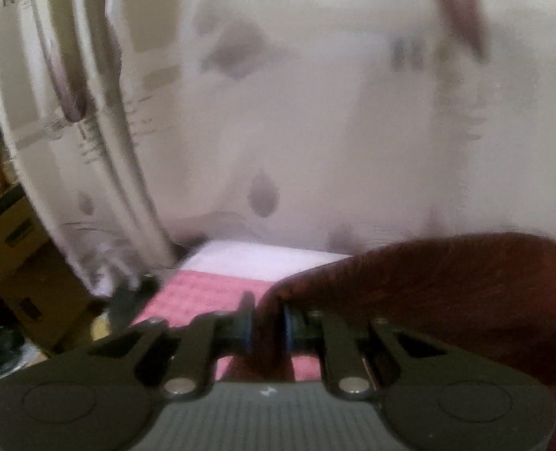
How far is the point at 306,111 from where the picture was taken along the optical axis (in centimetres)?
36.5

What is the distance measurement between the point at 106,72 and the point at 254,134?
25.5cm

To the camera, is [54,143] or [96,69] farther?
[54,143]

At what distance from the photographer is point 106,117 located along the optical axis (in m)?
0.40

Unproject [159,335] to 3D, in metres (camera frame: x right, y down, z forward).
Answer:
(-0.035, 0.033, 0.080)

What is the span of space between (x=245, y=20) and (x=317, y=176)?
0.777ft

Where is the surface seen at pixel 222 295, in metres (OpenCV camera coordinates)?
(-0.079, 0.100, 0.414)

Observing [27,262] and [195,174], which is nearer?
[195,174]

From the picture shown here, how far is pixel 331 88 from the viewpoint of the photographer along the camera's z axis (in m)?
0.34

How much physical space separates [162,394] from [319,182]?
1.258 ft

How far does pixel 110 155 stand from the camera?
447mm

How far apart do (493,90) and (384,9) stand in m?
0.15

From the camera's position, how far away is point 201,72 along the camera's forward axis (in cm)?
36.5

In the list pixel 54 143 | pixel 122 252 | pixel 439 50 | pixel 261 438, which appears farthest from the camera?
pixel 122 252

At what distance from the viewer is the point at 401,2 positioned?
24.0 centimetres

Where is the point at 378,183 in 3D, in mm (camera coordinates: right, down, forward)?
(133, -56, 379)

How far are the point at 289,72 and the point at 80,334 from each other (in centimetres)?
91.4

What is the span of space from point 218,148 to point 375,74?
24.9 cm

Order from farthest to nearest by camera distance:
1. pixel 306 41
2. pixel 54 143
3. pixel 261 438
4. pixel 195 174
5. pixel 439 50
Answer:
pixel 54 143, pixel 195 174, pixel 306 41, pixel 439 50, pixel 261 438

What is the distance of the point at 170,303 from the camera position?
41.7 centimetres

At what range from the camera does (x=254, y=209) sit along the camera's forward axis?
484mm

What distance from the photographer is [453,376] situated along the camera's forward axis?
55 mm
